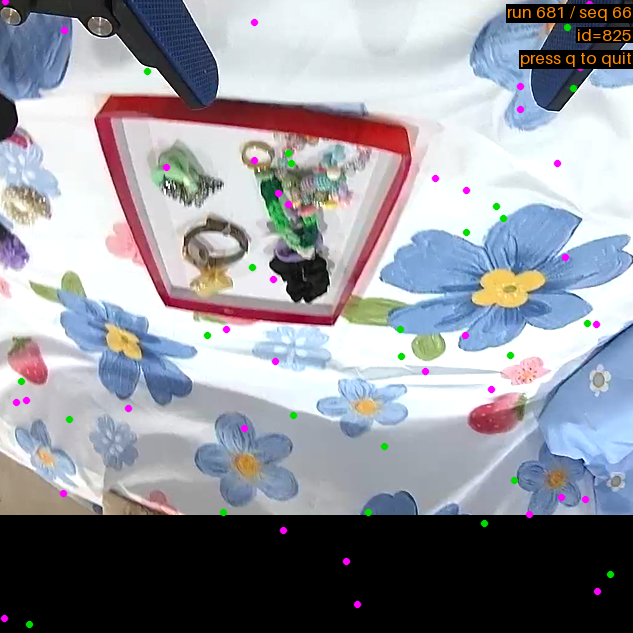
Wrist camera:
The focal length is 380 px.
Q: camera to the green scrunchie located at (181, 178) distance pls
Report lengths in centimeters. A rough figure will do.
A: Roughly 27 cm.
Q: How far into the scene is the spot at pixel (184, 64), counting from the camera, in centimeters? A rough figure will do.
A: Close to 9 cm.
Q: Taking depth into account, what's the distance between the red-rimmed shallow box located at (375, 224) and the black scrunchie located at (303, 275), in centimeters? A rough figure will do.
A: The distance is about 11 cm.
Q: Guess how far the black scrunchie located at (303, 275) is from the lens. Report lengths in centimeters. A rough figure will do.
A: The camera is 38 cm from the black scrunchie located at (303, 275).
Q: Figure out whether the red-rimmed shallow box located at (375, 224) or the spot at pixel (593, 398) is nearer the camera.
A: The closer one is the red-rimmed shallow box located at (375, 224).
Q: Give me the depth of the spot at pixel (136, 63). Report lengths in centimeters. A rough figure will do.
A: It's roughly 17 cm from the lens.
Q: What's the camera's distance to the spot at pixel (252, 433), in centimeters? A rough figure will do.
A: 58 cm or so.
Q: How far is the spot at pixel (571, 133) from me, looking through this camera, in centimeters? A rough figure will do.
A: It's about 19 cm away.
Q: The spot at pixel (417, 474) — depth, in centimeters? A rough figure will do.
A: 54 cm, roughly.
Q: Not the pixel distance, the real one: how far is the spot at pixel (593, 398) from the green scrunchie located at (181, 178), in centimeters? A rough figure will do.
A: Estimated: 63 cm.
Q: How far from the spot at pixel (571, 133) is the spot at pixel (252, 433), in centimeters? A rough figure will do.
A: I'd say 60 cm.
